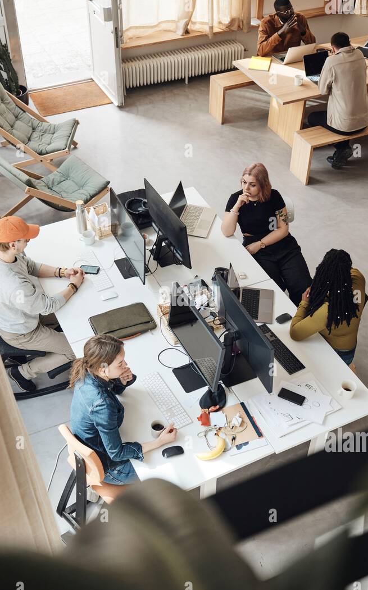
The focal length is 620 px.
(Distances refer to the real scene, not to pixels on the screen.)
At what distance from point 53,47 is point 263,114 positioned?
10.7 feet

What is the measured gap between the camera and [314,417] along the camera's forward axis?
3218 mm

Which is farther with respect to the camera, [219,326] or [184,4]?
[184,4]

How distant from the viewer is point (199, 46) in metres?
7.83

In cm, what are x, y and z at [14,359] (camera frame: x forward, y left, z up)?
(399, 108, -42)

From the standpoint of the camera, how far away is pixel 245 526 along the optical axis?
0.44 m

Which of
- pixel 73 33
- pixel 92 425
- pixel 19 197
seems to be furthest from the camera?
pixel 73 33

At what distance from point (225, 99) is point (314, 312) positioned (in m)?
4.49

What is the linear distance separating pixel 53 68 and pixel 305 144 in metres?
3.80

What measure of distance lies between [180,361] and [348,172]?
375 centimetres

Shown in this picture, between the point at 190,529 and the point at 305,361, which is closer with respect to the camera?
the point at 190,529

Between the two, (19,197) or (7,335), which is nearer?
(7,335)

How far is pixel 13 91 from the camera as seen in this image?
6.72 meters

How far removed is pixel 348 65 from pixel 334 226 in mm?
1460

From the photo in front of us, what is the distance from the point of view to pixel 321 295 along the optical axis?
353cm

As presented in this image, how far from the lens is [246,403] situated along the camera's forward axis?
10.9ft

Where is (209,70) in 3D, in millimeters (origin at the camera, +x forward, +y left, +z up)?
(7895, -322, 2790)

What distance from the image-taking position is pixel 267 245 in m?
4.48

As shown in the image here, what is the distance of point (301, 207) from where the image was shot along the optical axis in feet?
19.6

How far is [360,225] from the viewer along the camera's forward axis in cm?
578

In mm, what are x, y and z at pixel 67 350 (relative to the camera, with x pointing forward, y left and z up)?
(4018, 750, -360)

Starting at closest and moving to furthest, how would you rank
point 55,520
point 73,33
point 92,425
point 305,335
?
point 55,520 → point 92,425 → point 305,335 → point 73,33

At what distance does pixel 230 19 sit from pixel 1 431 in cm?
785
